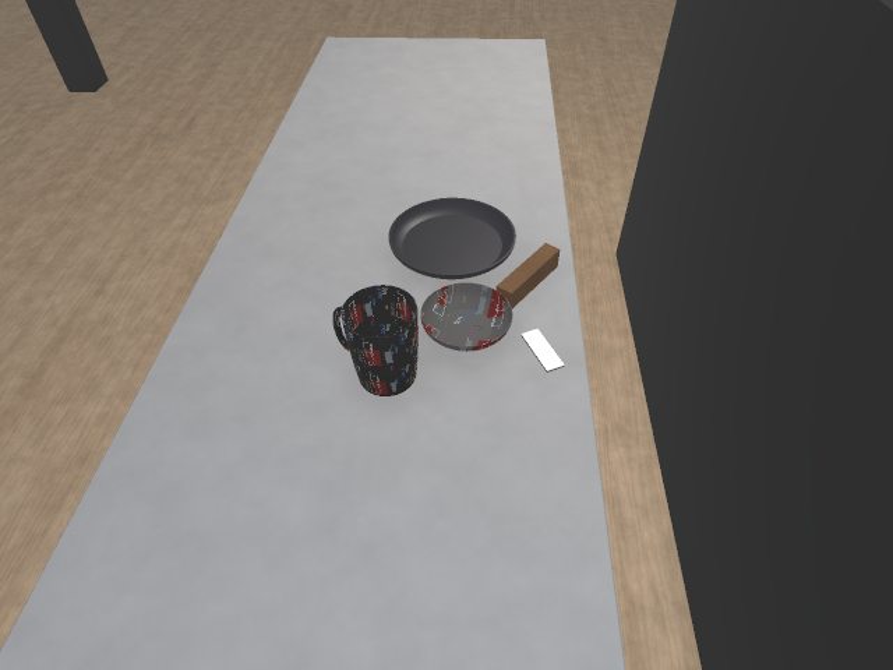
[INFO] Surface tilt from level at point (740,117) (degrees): 90°
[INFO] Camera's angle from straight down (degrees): 44°
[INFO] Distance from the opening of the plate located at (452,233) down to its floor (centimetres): 2 cm
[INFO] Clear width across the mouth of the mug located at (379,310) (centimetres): 9 cm
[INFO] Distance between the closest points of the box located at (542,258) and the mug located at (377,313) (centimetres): 17 cm
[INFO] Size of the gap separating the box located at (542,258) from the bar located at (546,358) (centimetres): 5 cm
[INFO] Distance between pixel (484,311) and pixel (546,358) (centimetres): 12 cm
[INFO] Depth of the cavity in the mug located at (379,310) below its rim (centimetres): 12 cm
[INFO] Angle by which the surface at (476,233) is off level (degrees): 0°
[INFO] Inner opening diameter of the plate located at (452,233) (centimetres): 21 cm
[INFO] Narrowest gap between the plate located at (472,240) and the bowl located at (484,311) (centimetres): 3 cm
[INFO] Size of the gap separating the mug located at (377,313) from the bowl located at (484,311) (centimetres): 3 cm
